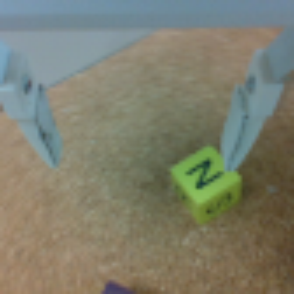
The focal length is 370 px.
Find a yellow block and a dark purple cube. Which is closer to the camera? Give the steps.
Yellow block: pixel (201, 180), depth ≈ 24.3 cm
Dark purple cube: pixel (110, 285), depth ≈ 21.3 cm
Comparison: 21.3 < 24.3
Answer: dark purple cube
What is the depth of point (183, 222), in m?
0.265
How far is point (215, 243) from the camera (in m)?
0.253
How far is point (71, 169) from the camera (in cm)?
30.5
